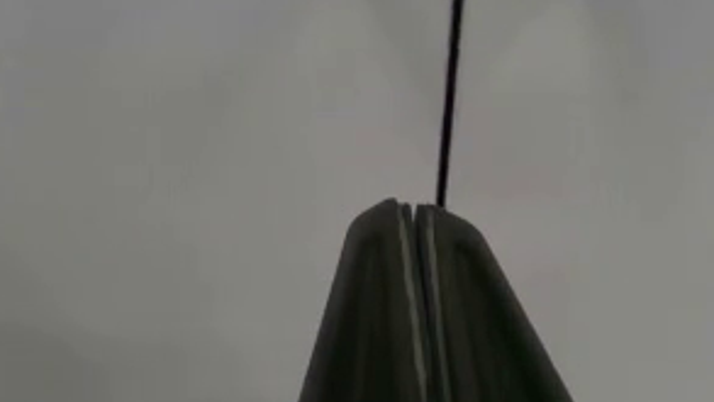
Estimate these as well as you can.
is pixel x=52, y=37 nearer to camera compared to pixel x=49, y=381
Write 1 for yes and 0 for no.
1
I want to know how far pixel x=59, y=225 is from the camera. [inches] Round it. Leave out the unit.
16
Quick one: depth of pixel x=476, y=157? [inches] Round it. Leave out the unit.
14
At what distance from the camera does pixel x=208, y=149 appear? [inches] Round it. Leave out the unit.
14
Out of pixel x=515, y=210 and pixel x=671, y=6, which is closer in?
pixel x=671, y=6
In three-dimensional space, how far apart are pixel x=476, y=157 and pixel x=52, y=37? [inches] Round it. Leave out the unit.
7
